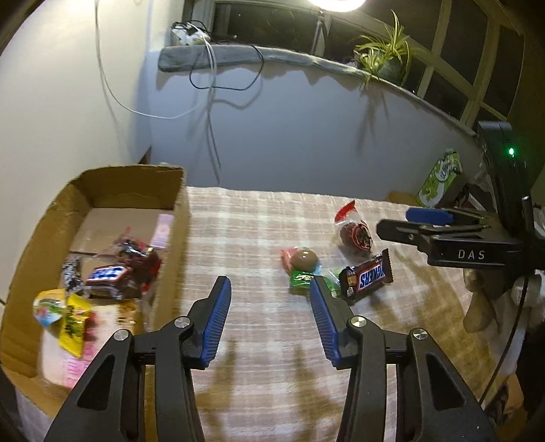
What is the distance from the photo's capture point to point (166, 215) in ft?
0.766

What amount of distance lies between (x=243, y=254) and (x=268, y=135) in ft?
1.678

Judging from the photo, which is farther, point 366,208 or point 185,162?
point 185,162

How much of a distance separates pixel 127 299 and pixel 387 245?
31.9 cm

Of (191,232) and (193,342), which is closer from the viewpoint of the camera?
(193,342)

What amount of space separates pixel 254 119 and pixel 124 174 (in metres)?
0.482

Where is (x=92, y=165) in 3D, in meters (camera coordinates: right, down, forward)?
(-0.357, -0.114, 0.303)

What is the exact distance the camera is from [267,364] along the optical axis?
0.510 ft

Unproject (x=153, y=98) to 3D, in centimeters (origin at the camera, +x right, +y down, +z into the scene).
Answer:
(-36.4, -37.9, 50.5)

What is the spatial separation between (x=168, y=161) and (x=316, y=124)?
1.700 feet

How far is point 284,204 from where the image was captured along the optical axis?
0.302 metres

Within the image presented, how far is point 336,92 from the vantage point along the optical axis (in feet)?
1.766

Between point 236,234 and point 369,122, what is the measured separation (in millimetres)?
610

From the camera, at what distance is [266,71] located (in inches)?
19.45

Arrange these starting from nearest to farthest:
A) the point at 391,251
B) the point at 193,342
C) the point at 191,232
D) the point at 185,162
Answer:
the point at 193,342, the point at 191,232, the point at 391,251, the point at 185,162

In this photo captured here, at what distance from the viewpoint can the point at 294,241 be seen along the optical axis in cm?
25.8

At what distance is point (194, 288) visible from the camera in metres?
0.194

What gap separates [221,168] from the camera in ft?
2.368

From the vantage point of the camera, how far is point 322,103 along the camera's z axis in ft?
1.850

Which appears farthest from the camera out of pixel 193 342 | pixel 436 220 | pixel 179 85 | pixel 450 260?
pixel 179 85

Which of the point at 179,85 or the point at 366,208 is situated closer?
the point at 366,208

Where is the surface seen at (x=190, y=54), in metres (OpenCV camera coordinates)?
(-0.224, -0.464, 0.428)

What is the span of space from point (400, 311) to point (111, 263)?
1.091 feet
